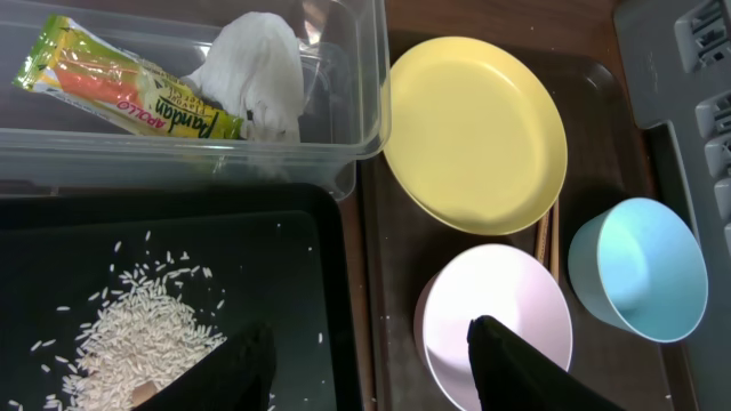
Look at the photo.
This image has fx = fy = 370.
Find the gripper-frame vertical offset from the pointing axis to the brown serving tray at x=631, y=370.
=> 20.9 cm down
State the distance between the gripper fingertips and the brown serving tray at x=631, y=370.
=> about 35.7 cm
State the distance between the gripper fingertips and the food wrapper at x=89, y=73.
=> about 25.8 cm
